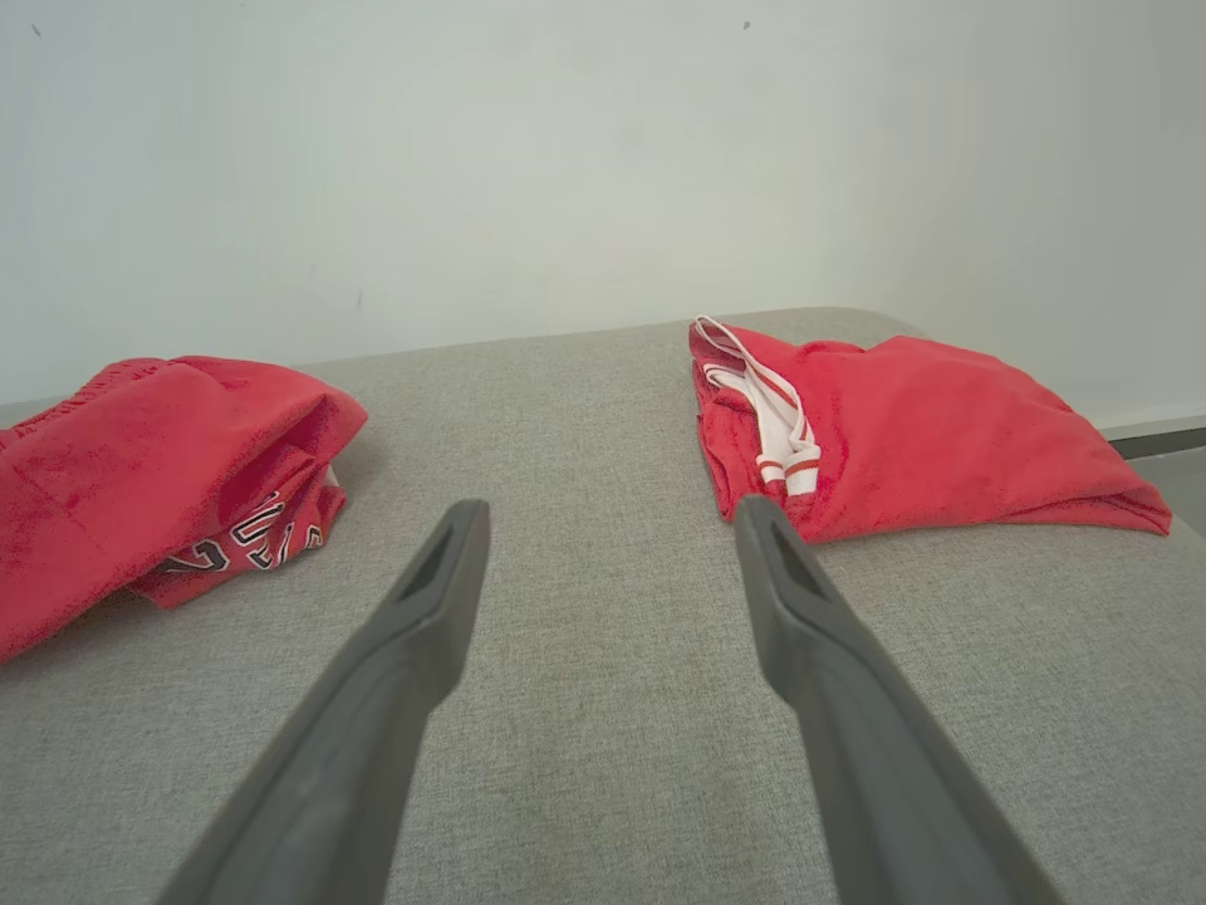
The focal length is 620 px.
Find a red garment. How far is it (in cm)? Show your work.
Location: (900, 435)
Edge pixels: (699, 424), (1126, 464)
Size in pixels = sqrt((1126 - 699)^2 + (464 - 424)^2) = 429 px
Real size: about 20.2 cm
Distance from the camera = focal length * real size / size in pixels = 620 * 20.2 / 429 = 29.2 cm
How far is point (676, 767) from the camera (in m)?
0.20
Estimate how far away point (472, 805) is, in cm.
19.0
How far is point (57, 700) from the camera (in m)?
0.22
